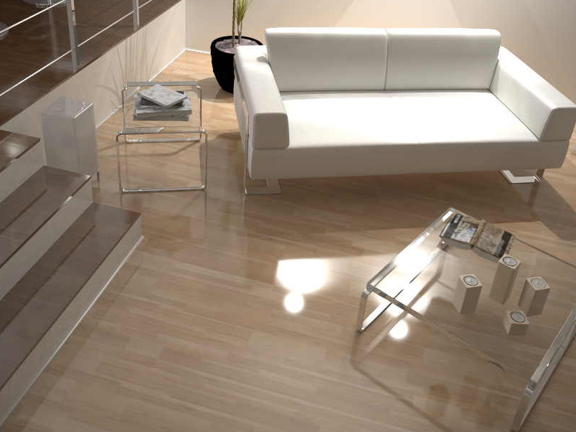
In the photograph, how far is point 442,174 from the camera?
3770 mm

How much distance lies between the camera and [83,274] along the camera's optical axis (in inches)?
105

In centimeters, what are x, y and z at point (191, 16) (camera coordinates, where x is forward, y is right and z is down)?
(484, -77, -158)

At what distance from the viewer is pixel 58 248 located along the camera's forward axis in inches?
109

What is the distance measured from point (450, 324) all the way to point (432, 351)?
265 mm

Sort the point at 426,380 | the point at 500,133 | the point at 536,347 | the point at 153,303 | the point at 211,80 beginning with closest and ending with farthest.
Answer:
the point at 536,347 < the point at 426,380 < the point at 153,303 < the point at 500,133 < the point at 211,80

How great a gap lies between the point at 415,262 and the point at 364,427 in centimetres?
70

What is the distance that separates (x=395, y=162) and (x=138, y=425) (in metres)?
1.78

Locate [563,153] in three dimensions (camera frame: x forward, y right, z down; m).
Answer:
(3.48, 1.53, -0.35)

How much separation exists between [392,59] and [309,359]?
1.89m

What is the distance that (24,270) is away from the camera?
8.62 ft

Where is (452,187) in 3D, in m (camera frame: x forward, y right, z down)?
(3.66, 0.95, -0.17)

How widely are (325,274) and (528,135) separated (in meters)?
1.42

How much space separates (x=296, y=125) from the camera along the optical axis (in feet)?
10.9

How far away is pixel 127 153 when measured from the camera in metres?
3.70

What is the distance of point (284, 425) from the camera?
2.36m

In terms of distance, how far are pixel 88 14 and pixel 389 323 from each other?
118 inches

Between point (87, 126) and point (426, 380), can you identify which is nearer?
point (426, 380)

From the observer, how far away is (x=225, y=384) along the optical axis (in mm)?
2474

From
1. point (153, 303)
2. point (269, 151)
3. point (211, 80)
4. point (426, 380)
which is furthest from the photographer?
point (211, 80)

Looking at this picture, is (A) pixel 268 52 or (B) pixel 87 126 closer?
(B) pixel 87 126

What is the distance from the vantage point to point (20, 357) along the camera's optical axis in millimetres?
2313

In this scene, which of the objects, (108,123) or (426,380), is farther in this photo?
(108,123)
